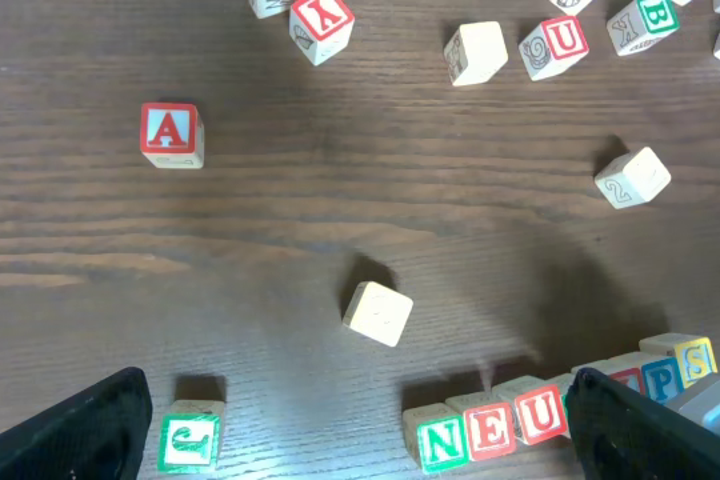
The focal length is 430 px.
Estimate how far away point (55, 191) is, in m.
0.260
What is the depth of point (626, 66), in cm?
34.4
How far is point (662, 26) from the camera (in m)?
0.316
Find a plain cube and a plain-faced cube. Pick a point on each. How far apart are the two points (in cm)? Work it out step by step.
Plain cube: pixel (475, 51), depth ≈ 28.8 cm
Plain-faced cube: pixel (635, 178), depth ≈ 29.8 cm
Offset across the image ≈ 14.1 cm
Depth offset = 29.8 - 28.8 = 1.0 cm
Total distance = √(offset across the image² + depth offset²) = √(14.1² + 1.0²) = 14.1 cm
